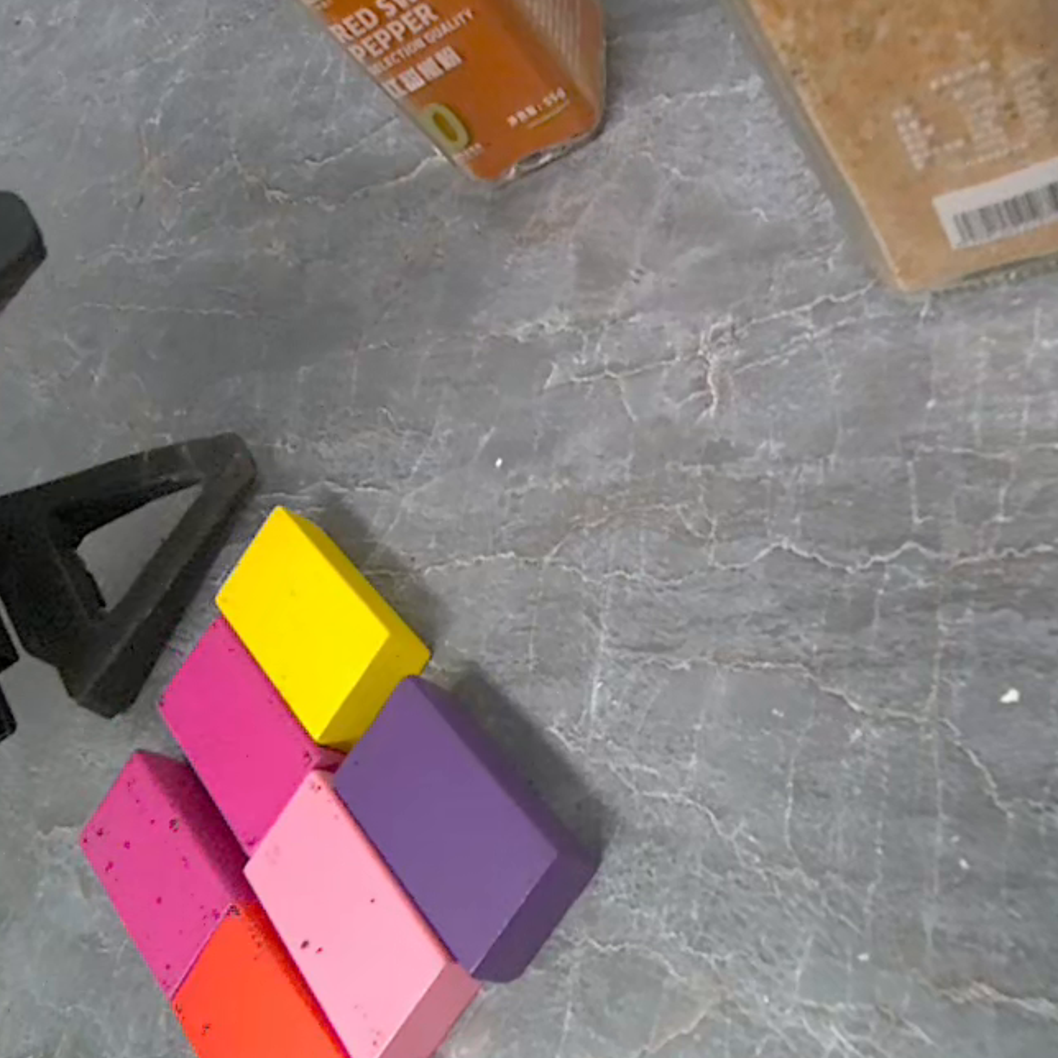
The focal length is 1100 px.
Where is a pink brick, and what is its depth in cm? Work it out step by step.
Pixel: (385, 979)
Edge pixels: (274, 824), (434, 1049)
Size in the image = √((434 − 274)² + (1049 − 824)²) = 276 px
True size ≈ 6.1 cm
Distance from the camera = focal length × true size ÷ size in the image = 1100 × 6.1 ÷ 276 = 24.3 cm
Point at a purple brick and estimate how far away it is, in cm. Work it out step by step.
Pixel: (483, 856)
Edge pixels: (401, 882), (518, 779)
Size in the image = √((518 − 401)² + (882 − 779)²) = 156 px
True size ≈ 3.3 cm
Distance from the camera = focal length × true size ÷ size in the image = 1100 × 3.3 ÷ 156 = 23.3 cm
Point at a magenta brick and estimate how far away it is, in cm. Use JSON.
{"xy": [232, 720], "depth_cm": 26.9}
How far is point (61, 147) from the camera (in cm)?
44.2
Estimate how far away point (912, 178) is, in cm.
18.8
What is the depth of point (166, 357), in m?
0.359
